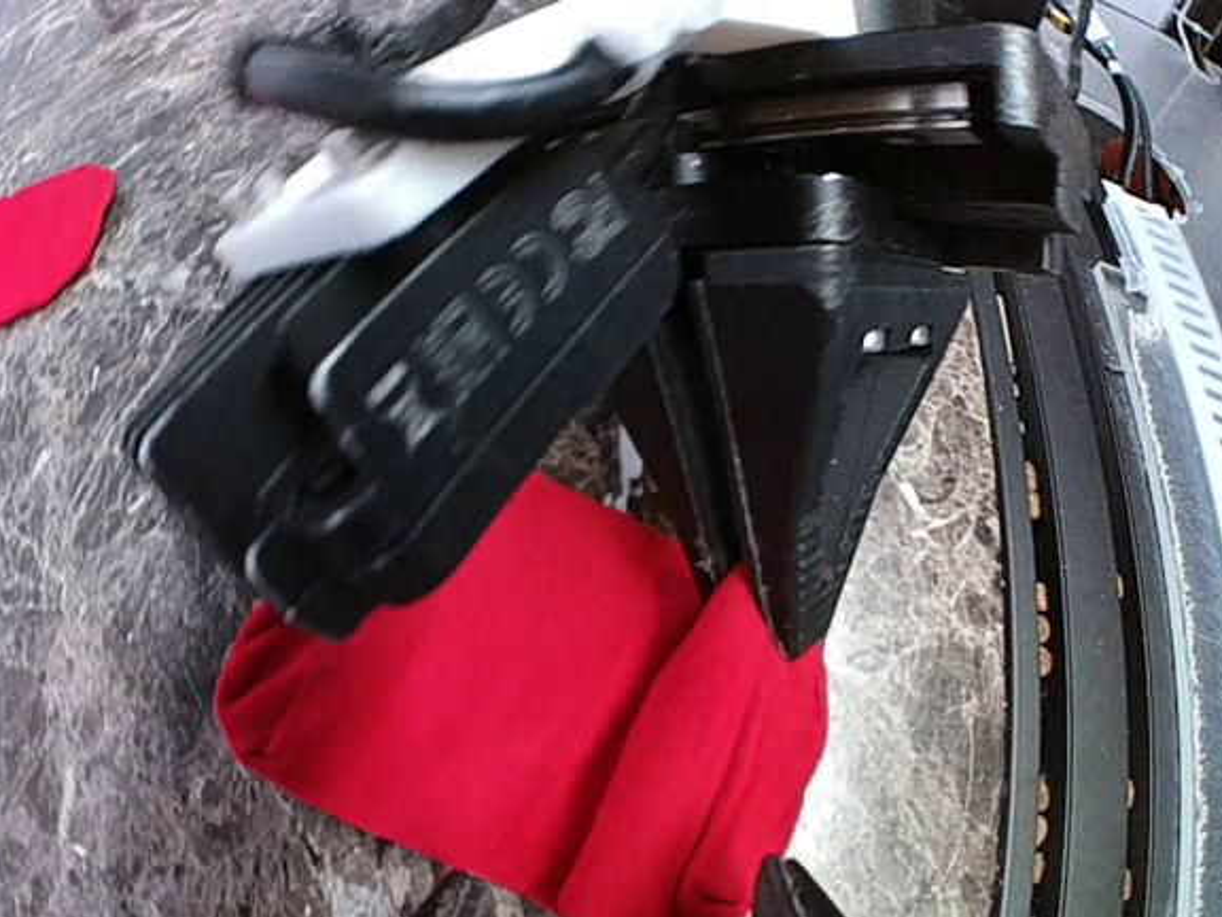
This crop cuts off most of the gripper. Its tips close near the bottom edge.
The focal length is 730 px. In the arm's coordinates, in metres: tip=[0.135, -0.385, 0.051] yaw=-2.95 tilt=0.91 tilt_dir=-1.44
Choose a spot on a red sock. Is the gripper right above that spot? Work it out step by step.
Red sock: at (590, 737)
Where the gripper would land: (614, 889)
Offset right in the image ≈ -0.003 m
Offset up in the image ≈ 0.029 m
Image right, in the arm's axes = (cos(yaw), sin(yaw)) = (cos(-2.95), sin(-2.95)) = (-0.982, -0.190)
Image up, in the arm's axes = (-sin(yaw), cos(yaw)) = (0.190, -0.982)
Move = offset right · image right + offset up · image up = -0.003 · (-0.982, -0.190) + 0.029 · (0.190, -0.982) = (0.008, -0.028) m
Target = tip + move = (0.135, -0.385) + (0.008, -0.028) = (0.143, -0.413) m
Length of the move = √(0.008² + (-0.028)²) = 0.029 m
Lined up (within 0.02 m)? 0.029 ≥ 0.02, so no
